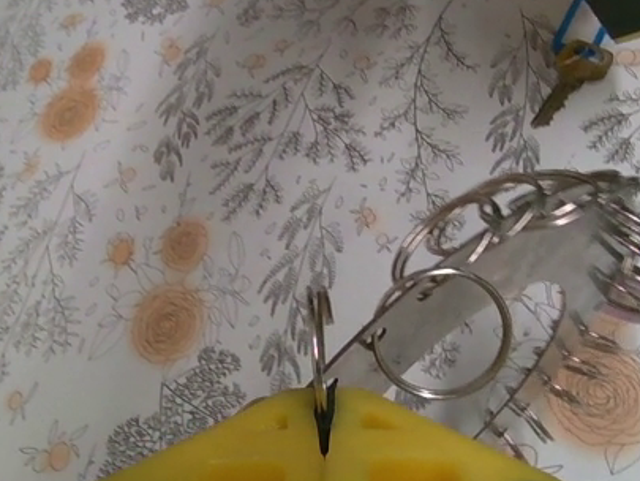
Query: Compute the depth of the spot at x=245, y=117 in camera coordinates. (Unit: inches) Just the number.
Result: 13.6
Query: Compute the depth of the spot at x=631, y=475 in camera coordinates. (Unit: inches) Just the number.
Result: 8.9
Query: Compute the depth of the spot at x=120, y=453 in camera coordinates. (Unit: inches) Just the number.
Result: 11.3
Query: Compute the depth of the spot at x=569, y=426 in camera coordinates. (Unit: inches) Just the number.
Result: 9.3
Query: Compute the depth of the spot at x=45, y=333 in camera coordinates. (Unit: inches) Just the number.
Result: 12.8
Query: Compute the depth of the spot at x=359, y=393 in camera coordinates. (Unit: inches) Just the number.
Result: 3.6
